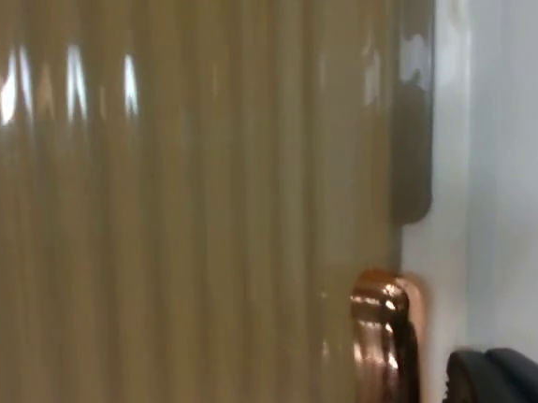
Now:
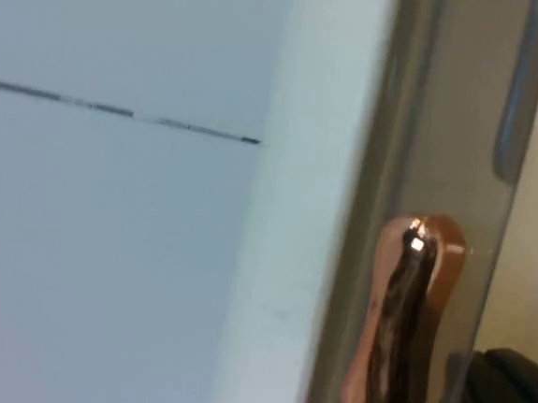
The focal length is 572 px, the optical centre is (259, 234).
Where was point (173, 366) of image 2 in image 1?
out of view
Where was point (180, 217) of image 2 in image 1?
out of view
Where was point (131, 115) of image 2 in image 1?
out of view
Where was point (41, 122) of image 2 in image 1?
out of view
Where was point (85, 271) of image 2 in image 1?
out of view
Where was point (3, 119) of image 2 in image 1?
out of view
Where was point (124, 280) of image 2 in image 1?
out of view
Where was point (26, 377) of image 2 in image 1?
out of view
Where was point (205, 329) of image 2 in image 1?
out of view
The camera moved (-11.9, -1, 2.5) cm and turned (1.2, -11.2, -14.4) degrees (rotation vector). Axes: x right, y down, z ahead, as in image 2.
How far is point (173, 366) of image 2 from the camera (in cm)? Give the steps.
Same point in image 1: out of view, so can't triangulate
Depth ≈ 38.4 cm
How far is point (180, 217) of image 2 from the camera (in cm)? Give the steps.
Same point in image 1: out of view, so can't triangulate
Depth ≈ 36.4 cm
